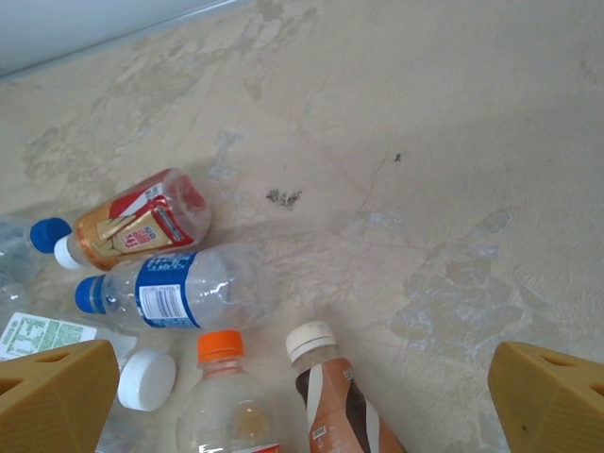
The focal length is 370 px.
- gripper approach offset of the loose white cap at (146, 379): 0.11 m
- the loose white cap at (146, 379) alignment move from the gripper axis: left 0.11 m and down 0.14 m
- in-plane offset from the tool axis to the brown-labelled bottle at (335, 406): right 0.02 m and down 0.11 m
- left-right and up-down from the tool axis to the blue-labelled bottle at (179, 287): left 0.08 m and down 0.08 m
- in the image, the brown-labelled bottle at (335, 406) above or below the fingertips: below
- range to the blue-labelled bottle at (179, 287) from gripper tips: 0.17 m
